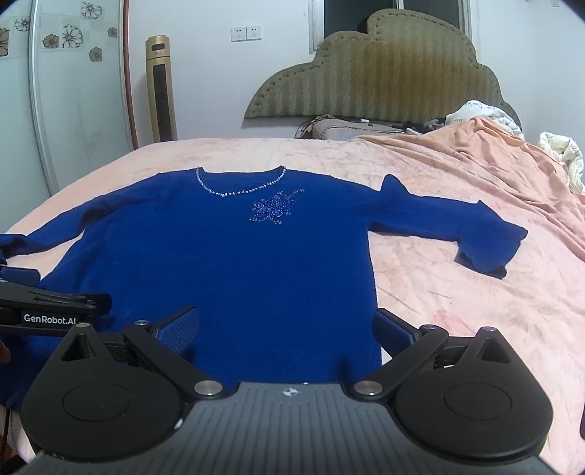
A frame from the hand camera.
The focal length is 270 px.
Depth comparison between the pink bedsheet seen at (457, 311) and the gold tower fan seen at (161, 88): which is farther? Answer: the gold tower fan
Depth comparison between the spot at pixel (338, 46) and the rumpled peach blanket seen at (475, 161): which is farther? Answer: the spot at pixel (338, 46)
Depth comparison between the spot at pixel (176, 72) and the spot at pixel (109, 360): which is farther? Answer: the spot at pixel (176, 72)
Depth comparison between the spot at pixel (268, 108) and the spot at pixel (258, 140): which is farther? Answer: the spot at pixel (268, 108)
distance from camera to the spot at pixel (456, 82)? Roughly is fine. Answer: approx. 123 cm
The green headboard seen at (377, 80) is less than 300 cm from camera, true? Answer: yes
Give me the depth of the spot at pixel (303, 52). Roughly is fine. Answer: approx. 122 cm
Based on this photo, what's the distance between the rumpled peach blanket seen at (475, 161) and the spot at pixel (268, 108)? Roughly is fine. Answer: approx. 118 cm
